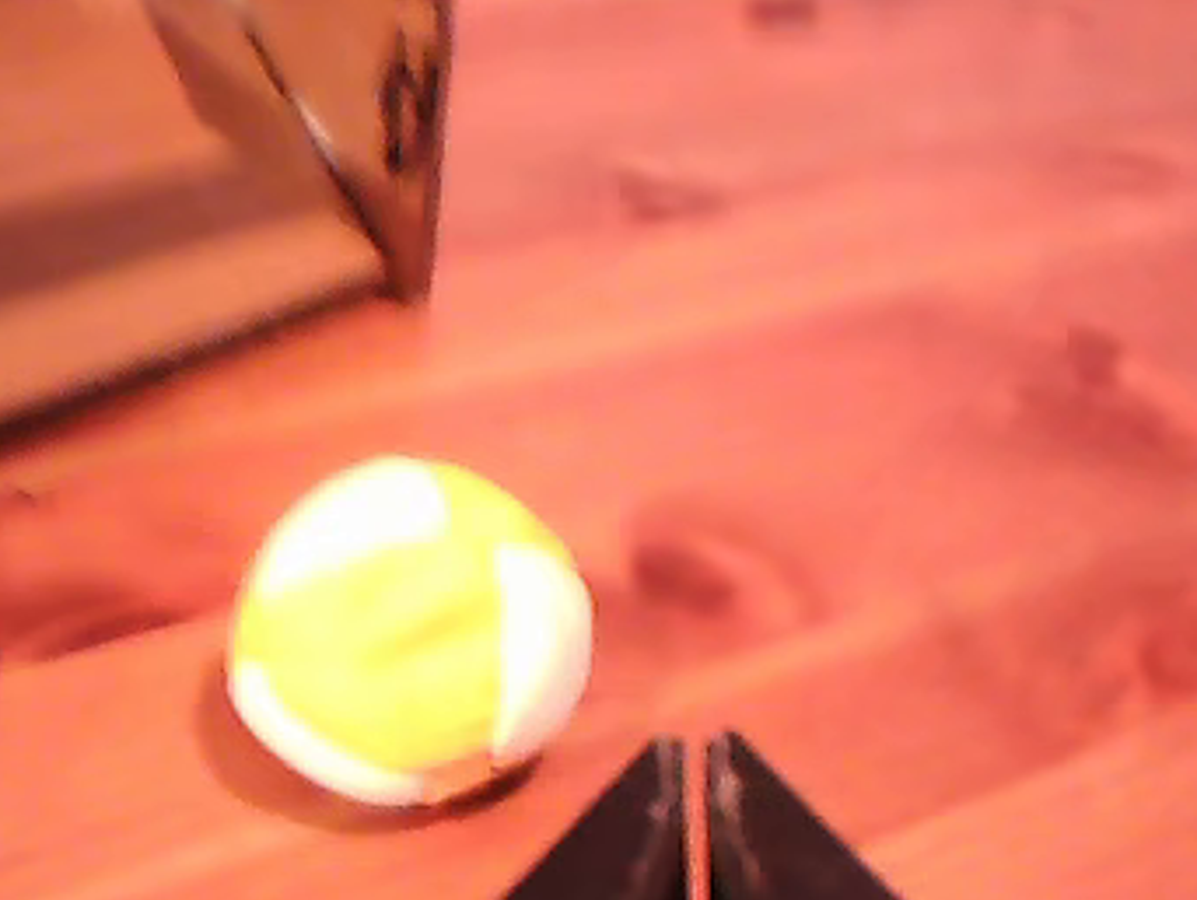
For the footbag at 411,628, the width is 2.3in.
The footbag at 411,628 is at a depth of 10.0in.
